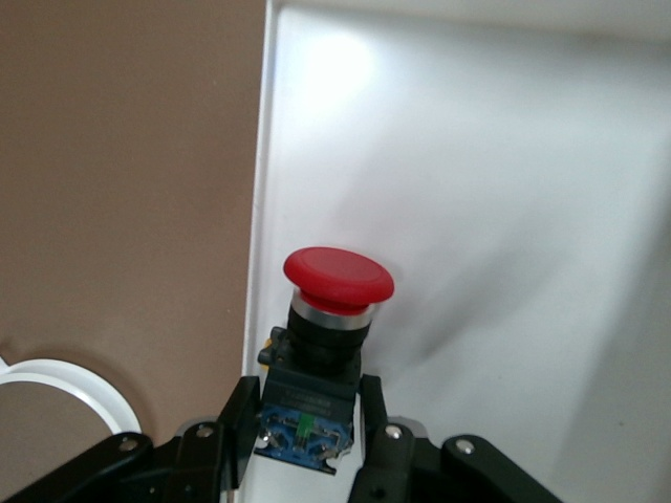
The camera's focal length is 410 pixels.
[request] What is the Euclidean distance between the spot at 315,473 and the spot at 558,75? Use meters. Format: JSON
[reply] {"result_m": 0.270}
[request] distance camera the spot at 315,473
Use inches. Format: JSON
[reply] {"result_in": 9.7}
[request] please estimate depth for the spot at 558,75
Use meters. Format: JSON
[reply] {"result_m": 0.222}
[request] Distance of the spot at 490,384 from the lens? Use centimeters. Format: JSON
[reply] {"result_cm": 27.0}
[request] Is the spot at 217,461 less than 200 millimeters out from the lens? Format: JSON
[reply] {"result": true}
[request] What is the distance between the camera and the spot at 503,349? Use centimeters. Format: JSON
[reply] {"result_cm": 26.3}
